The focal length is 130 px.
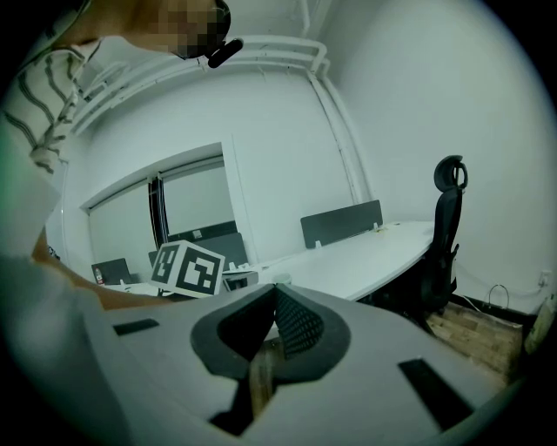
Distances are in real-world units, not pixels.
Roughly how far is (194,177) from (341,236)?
1399 mm

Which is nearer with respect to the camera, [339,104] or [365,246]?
[365,246]

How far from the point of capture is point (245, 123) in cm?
102.6

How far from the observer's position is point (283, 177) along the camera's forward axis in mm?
1056

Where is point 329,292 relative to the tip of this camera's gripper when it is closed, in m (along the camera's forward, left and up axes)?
(0.304, -0.188, -0.198)

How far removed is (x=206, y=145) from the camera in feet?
3.104

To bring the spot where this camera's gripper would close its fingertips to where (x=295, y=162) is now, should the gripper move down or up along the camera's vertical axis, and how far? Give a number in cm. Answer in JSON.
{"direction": "up", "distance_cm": 55.0}

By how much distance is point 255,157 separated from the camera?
3.371 ft

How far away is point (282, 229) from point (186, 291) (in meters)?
0.920

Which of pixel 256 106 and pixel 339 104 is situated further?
pixel 339 104

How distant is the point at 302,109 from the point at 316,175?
76.4cm

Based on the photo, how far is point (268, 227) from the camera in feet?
3.341

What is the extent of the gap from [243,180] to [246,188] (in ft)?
0.232

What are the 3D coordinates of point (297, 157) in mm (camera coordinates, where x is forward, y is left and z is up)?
(1084, -173, 549)

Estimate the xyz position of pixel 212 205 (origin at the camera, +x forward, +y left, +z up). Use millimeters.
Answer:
(1116, 580, 135)

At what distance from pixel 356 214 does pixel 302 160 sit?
0.652 meters

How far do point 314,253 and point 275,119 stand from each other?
47.99 inches

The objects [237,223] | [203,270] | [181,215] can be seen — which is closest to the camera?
[203,270]

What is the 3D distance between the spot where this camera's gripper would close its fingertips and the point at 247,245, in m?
0.912

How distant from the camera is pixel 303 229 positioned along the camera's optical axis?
0.941 m

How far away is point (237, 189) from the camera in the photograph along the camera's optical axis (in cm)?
99.2

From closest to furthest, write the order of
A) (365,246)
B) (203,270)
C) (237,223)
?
(203,270), (365,246), (237,223)

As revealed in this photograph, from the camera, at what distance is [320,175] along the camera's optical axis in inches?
43.79

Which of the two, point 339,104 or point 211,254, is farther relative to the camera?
point 339,104

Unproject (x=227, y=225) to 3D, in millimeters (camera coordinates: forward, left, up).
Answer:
(1129, 441, -44)

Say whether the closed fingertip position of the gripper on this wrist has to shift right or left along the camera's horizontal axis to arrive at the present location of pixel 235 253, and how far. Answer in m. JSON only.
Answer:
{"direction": "left", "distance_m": 0.283}

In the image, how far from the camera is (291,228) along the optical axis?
1.046m
